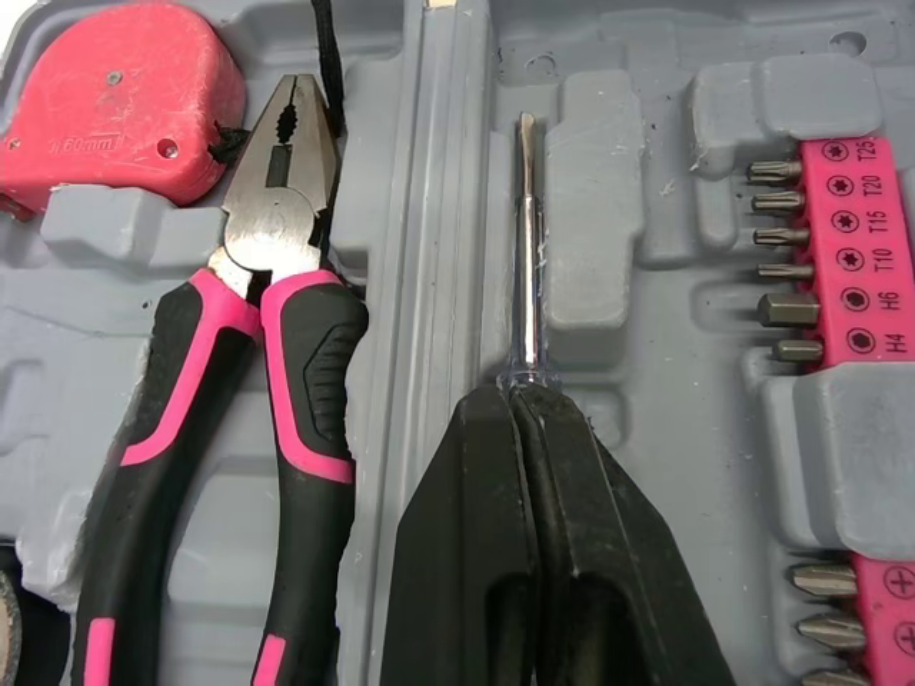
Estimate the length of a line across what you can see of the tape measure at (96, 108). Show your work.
Actual span ≈ 5.9 cm
Edge pixels: (14, 116), (244, 95)
Span in the image = √((244 - 14)² + (116 - 95)²) = 231 px
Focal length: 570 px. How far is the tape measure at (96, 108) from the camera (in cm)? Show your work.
Depth = focal length · actual span / span in the image = 570 · 5.9 / 231 = 14.6 cm
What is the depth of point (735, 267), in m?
0.11
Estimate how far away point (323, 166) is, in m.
0.13
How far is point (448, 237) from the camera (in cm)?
11.6
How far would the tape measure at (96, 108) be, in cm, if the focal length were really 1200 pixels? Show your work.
Depth = focal length · actual span / span in the image = 1200 · 5.9 / 231 = 30.6 cm
